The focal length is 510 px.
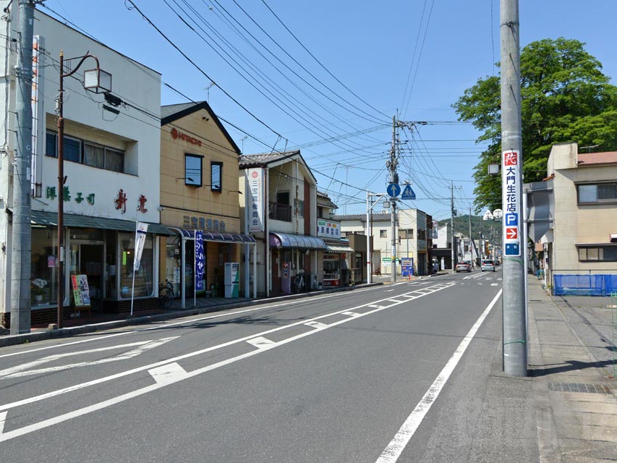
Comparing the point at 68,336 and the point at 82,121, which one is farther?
the point at 82,121

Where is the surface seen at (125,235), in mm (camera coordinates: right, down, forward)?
(-6116, 134, 17076)

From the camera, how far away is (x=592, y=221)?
2587 centimetres

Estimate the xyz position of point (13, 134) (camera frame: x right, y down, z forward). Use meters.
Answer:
(-7.67, -2.51, 13.25)

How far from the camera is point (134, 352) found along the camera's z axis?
371 inches

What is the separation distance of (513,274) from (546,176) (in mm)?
29066

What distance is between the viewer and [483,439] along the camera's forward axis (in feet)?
16.4

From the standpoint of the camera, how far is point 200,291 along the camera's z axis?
22.1 m

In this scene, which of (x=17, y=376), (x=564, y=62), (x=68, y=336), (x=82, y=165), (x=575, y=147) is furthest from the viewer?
(x=564, y=62)

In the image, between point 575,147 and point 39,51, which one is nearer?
point 39,51

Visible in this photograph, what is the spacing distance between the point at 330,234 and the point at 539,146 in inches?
596

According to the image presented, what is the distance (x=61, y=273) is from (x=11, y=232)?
172 centimetres

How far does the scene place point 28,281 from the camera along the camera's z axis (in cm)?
1217

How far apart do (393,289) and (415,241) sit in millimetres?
34482

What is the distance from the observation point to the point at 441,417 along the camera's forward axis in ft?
18.6

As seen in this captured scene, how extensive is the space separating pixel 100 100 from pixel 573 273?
23235 millimetres

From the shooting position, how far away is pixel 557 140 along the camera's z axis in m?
33.5

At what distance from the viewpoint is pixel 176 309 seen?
18060 millimetres

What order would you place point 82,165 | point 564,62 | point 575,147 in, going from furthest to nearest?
point 564,62 → point 575,147 → point 82,165

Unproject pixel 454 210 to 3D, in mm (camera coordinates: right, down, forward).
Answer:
(20862, -2942, 73541)

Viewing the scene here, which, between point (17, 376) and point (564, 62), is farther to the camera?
point (564, 62)

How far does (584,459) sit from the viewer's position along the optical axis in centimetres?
446

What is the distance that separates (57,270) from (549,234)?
1255 cm
